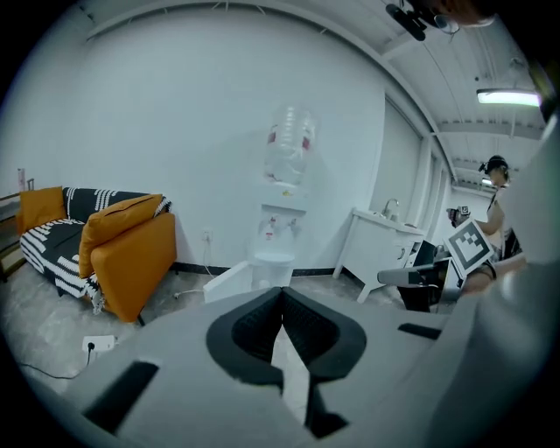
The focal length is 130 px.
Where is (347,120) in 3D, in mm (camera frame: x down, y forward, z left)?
(-957, 964, -627)

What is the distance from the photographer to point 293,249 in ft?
2.534

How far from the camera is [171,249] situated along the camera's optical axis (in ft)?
2.768

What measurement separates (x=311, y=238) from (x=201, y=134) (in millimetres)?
1235

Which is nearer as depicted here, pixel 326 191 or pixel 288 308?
pixel 288 308

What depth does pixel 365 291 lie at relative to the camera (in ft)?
3.346

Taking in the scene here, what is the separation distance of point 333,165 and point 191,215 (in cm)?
123.9

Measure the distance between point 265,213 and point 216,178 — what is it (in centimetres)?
51.1

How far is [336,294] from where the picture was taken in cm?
113.8

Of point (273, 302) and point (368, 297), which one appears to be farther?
point (368, 297)

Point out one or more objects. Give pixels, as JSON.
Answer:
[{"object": "clear water bottle", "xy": [288, 150]}]

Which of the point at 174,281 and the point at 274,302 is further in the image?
the point at 174,281

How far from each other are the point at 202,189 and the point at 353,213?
1368 millimetres

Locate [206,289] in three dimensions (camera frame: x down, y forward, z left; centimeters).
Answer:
(27.6, 47.5, 30.9)

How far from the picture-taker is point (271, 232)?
71.5cm

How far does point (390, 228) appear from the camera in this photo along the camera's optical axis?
0.886 metres

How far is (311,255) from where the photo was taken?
50.26 inches

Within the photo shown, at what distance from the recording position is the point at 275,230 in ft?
2.351
